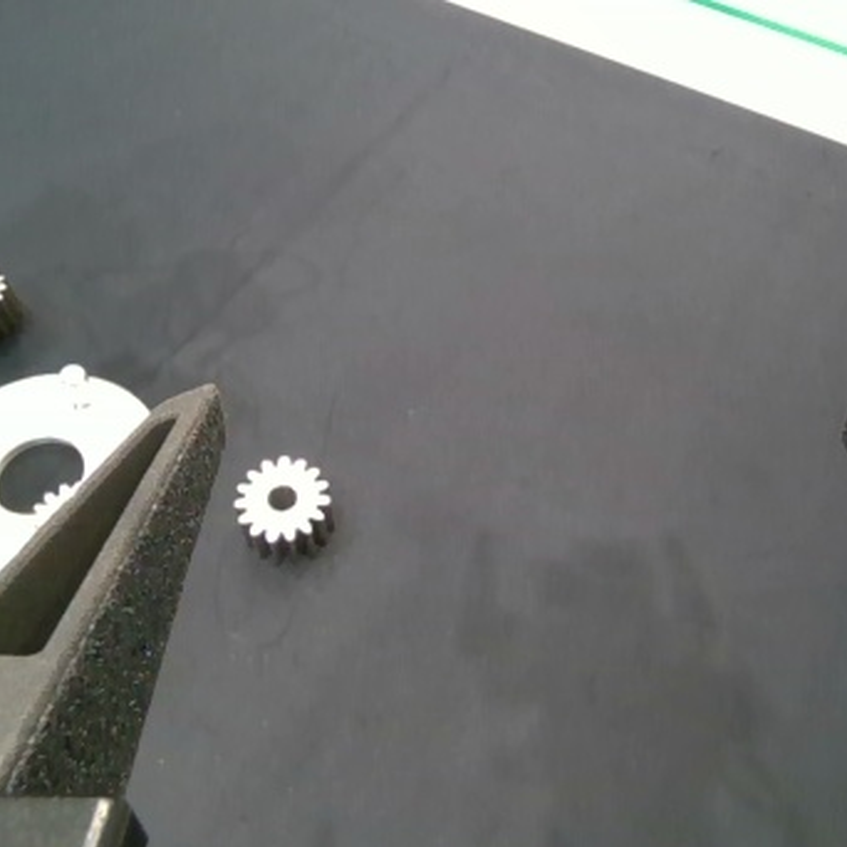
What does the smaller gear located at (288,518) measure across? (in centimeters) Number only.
4.8
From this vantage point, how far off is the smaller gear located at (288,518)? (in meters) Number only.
0.430
